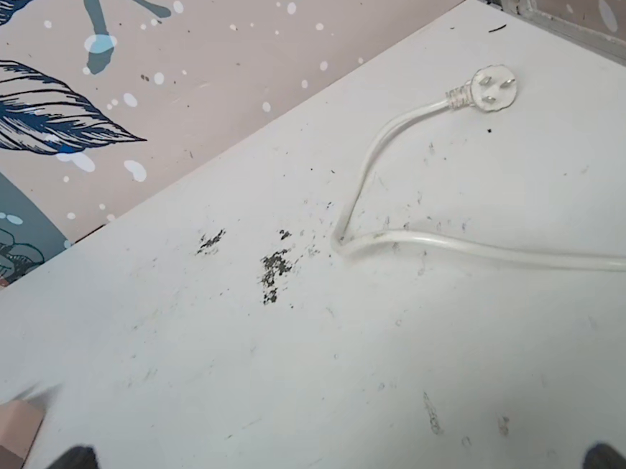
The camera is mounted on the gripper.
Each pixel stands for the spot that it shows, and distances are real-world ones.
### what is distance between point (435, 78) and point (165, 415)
12.9 inches

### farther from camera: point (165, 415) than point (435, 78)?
No

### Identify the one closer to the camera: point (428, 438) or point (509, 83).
Point (428, 438)

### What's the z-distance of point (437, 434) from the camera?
8.9 inches

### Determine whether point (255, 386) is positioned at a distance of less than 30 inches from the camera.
Yes

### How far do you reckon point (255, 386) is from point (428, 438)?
4.4 inches

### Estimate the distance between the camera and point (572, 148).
11.5 inches

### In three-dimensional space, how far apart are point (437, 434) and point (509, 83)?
9.4 inches

